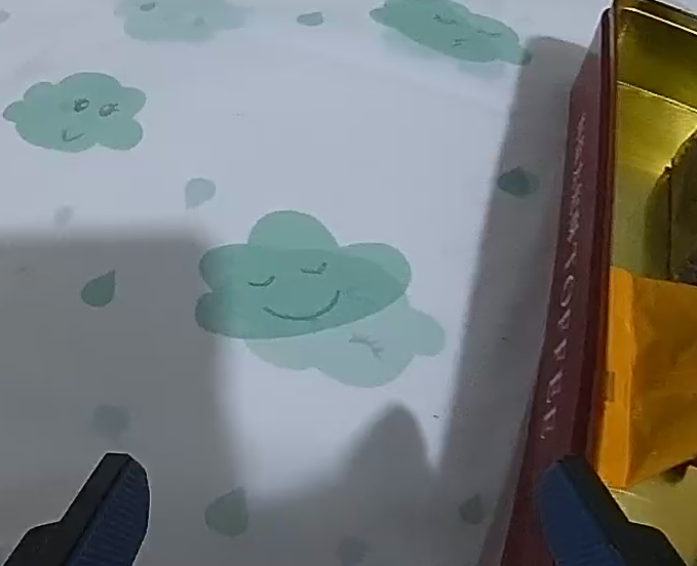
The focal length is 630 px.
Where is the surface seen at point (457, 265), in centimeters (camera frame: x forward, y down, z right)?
(20.5, -0.6, 3.6)

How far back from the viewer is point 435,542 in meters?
0.160

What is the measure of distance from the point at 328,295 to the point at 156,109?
4.20 inches

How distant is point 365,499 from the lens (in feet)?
0.543

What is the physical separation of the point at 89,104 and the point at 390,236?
0.134 meters

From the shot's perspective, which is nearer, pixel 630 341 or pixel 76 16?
pixel 630 341

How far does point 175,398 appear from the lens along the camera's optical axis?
0.581 ft

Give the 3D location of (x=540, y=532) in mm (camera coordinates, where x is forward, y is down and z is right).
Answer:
(133, 57, 44)

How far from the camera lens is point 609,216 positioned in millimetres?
157

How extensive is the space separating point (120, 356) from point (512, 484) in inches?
4.80

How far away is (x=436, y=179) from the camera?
22.2 cm

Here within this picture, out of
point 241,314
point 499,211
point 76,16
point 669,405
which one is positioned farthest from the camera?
point 76,16

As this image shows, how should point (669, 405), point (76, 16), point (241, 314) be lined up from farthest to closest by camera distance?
point (76, 16) > point (241, 314) > point (669, 405)

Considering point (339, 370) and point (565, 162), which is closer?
point (339, 370)

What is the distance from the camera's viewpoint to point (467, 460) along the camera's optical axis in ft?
0.566

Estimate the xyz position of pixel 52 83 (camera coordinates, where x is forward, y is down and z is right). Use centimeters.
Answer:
(24.1, -8.6, -12.6)

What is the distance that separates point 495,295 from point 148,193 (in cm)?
12.3

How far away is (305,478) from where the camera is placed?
168mm

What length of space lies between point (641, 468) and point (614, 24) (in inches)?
5.95

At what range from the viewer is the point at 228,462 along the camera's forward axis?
16.9 cm

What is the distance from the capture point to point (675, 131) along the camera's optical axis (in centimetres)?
24.3

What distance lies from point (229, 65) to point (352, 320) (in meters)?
0.126
